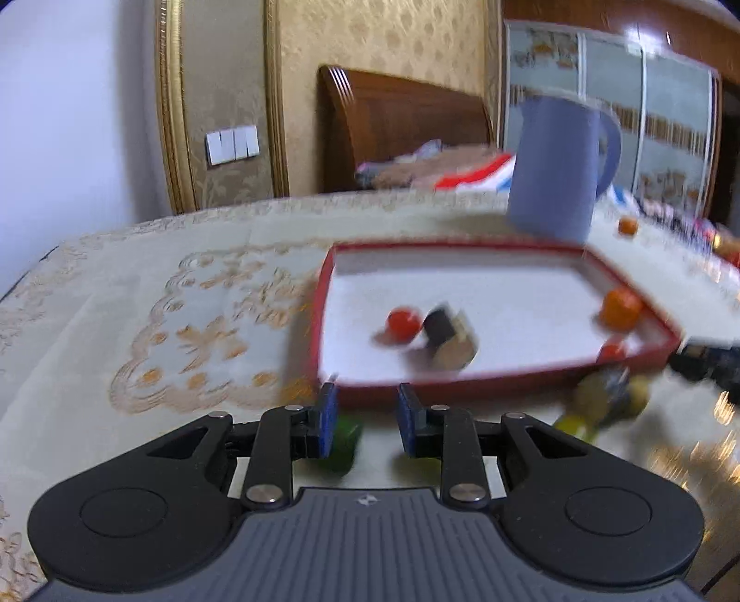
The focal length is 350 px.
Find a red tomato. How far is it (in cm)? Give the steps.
Position in the image: (404, 320)
Edge pixels: (386, 325), (422, 325)
Apparent size = 422 - 386 = 36 px
Physical size ~ 2.7 cm
Depth = focal length * physical size / apparent size = 350 * 2.7 / 36 = 26.3 cm
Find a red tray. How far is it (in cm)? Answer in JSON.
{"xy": [530, 299], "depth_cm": 32.6}
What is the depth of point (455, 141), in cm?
187.1
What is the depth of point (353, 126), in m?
1.14
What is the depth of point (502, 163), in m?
1.66
